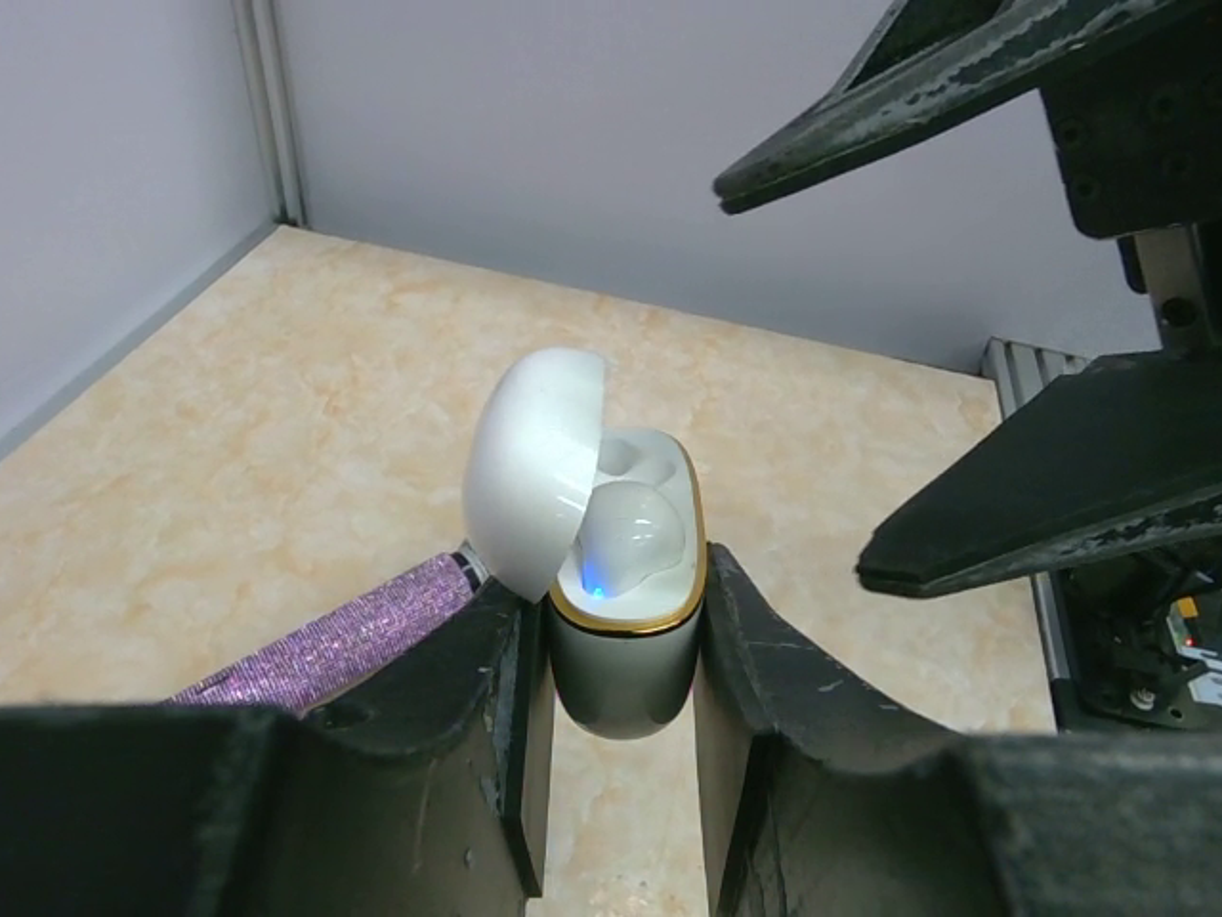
Which of the purple glitter microphone at (296, 673) and the white earbud is at the front, depth-wise? Tell me briefly. Answer: Should be the white earbud.
how big is the charging case lengthwise
(in cm) Tell me briefly. Answer: 5.2 cm end to end.
